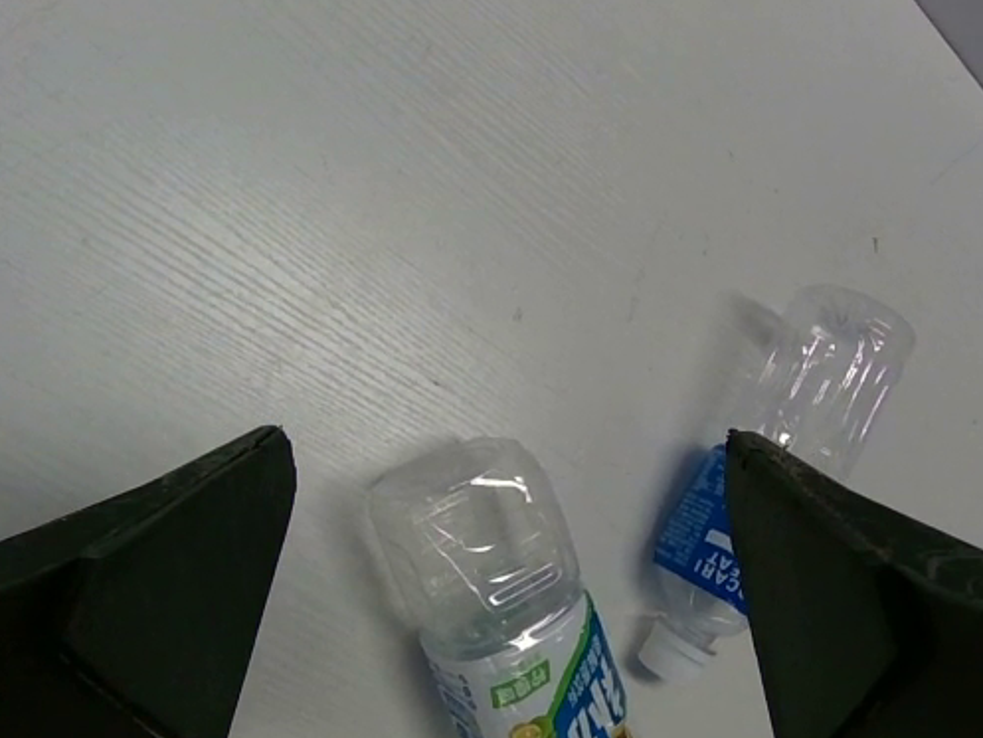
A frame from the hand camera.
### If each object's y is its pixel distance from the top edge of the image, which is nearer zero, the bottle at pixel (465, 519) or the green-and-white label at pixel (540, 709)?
the bottle

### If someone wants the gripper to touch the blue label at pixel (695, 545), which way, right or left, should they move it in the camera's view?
right

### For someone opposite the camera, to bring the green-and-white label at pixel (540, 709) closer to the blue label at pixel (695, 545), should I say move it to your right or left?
left

